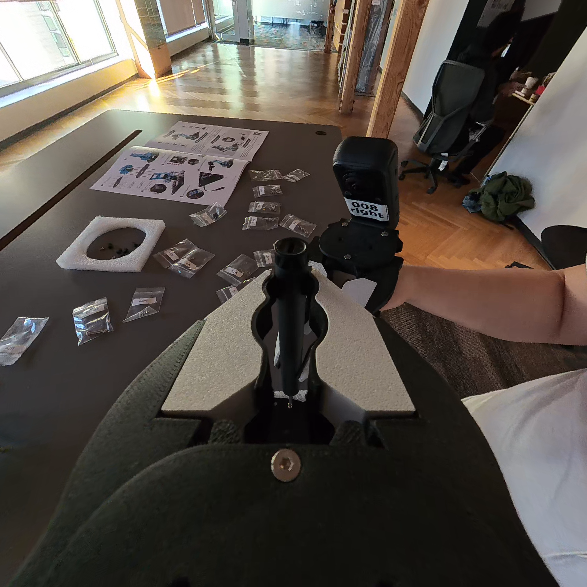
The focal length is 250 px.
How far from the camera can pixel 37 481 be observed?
0.215 meters

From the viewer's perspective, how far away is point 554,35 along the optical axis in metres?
2.500

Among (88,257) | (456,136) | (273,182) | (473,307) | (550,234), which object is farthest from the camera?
(456,136)

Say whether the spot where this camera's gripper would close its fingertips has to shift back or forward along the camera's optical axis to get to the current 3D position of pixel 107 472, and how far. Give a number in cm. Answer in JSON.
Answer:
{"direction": "back", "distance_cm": 10.0}

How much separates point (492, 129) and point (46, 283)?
144.51 inches

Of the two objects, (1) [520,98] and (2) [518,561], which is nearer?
(2) [518,561]

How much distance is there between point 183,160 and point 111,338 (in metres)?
0.457

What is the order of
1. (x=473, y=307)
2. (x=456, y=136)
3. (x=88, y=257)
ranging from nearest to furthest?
(x=473, y=307) → (x=88, y=257) → (x=456, y=136)

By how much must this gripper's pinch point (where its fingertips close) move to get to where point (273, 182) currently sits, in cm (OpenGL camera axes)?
(-4.5, 23.6, -40.3)

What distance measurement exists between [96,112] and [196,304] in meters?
5.058

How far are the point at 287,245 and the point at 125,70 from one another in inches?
267.79

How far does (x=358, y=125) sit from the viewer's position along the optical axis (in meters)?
3.918

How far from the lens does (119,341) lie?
0.301m

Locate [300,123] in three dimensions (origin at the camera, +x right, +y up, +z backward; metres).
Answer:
(0.021, 0.554, -0.805)

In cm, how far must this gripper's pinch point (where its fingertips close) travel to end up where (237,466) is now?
11.5

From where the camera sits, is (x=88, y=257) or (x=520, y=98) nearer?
(x=88, y=257)

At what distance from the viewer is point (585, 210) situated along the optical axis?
1791 mm

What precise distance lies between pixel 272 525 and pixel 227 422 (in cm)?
2.4

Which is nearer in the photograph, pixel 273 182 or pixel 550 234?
pixel 273 182

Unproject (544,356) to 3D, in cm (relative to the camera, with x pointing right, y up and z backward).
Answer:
(150.1, -37.5, -147.1)

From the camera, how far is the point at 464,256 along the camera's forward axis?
204.2 cm

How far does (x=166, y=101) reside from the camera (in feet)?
13.489

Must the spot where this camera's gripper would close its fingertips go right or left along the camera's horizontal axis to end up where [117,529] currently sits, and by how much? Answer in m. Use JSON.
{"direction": "left", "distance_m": 0.030}

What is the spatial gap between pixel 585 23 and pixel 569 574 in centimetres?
442.2

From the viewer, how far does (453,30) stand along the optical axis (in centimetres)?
358.9

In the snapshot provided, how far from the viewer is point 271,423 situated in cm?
24.3

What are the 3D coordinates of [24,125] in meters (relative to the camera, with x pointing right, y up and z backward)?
(-3.247, 2.023, -2.971)
